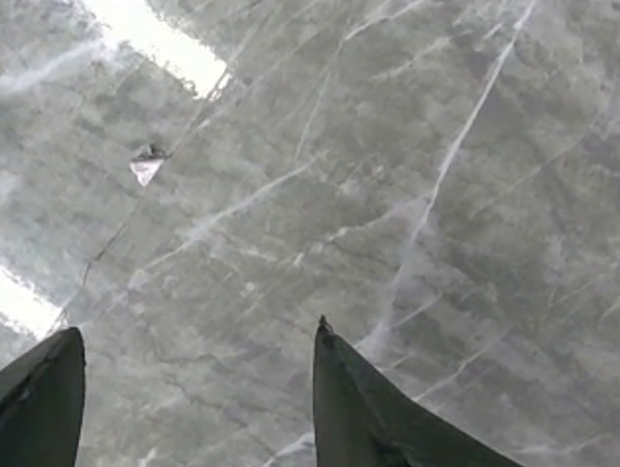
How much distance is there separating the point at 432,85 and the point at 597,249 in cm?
7.4

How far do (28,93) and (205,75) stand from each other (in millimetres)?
58

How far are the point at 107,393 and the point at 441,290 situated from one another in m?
0.12

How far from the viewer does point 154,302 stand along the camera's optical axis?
0.25 metres

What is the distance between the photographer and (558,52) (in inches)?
9.84

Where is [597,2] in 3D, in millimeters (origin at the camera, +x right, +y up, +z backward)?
(87, 70, -249)

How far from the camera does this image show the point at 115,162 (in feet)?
0.81

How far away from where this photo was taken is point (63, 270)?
0.824ft

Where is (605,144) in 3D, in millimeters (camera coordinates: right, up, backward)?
(91, 27, -253)

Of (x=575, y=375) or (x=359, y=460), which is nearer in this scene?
(x=359, y=460)

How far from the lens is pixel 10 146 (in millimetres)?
246

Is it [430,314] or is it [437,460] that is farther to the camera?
[430,314]

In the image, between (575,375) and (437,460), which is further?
(575,375)

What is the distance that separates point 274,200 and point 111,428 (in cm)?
9.6

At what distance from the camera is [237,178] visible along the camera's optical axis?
0.25 meters

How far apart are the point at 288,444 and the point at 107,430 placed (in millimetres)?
62

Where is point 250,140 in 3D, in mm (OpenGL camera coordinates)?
(-19, 30, -249)

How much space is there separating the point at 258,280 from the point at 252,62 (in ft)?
0.23

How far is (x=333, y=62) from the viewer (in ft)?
0.81

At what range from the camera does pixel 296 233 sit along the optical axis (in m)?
0.25

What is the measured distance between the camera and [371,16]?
0.809ft
